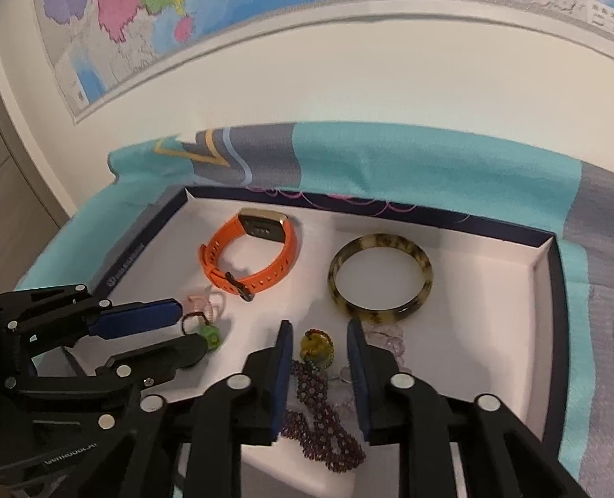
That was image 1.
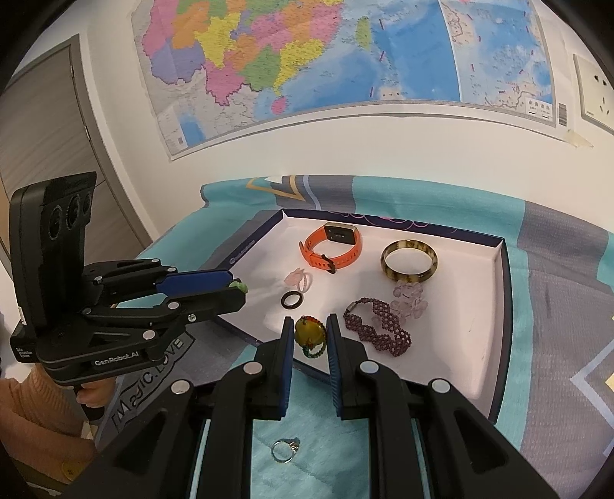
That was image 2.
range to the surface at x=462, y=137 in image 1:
188 mm
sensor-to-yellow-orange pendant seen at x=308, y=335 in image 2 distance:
118 mm
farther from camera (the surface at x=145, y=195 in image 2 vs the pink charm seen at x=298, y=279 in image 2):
The surface at x=145, y=195 in image 2
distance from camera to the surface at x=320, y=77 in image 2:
258 mm
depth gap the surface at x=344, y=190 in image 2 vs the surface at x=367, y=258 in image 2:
90 mm
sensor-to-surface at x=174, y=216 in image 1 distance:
248 mm
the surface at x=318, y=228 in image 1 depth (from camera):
203 mm
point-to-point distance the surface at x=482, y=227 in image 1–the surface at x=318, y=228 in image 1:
110 mm
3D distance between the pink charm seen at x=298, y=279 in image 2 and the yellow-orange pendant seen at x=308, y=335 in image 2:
139 mm
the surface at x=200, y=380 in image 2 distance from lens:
190 mm
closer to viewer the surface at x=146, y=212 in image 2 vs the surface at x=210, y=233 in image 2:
The surface at x=210, y=233 in image 2
